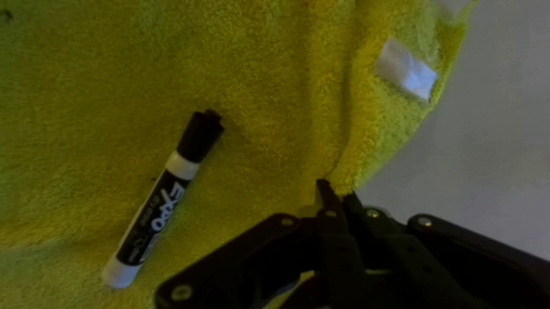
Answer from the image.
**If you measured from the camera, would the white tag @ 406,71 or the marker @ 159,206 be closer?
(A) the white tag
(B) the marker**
A

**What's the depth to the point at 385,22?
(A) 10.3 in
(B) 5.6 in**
B

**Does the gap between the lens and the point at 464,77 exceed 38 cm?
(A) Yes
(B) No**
B

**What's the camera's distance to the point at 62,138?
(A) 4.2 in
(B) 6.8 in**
B

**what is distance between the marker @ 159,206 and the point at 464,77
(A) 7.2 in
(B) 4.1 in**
A

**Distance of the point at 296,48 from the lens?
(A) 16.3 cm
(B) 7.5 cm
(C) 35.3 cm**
A

